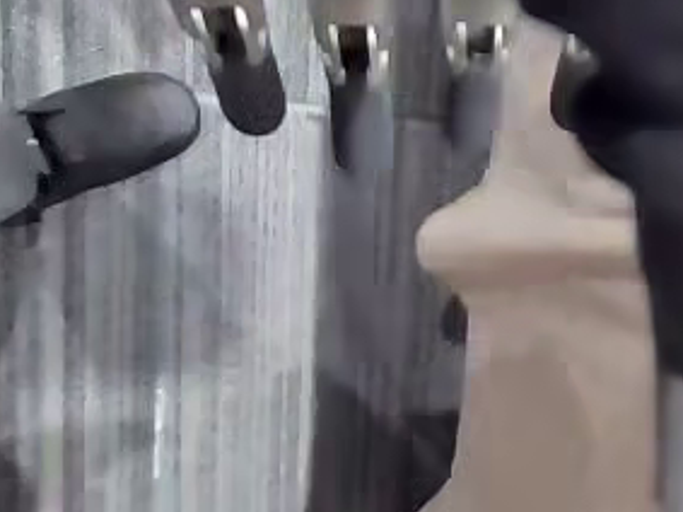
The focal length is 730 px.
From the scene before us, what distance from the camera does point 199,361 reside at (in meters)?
0.64

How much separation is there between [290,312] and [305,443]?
120mm

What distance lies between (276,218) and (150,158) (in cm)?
11.2

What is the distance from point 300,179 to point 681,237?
1.927 ft

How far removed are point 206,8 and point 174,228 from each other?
495 mm

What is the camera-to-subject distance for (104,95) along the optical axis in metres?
0.58

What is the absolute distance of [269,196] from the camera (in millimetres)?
637

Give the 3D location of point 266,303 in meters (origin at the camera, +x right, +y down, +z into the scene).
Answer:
(-0.063, 0.041, 0.646)

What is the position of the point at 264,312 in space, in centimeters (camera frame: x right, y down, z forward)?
(-6.5, 4.9, 64.6)

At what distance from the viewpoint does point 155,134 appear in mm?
585

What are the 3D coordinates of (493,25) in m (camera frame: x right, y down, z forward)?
(0.031, -0.047, 0.146)

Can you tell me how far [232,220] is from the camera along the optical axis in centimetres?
63.3

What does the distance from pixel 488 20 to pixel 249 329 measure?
1.717 ft

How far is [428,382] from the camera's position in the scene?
68.2cm

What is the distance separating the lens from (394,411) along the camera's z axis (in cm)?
67.9

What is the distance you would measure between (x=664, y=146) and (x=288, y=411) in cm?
62.3

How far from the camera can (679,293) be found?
63 millimetres

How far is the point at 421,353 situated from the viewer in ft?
2.23
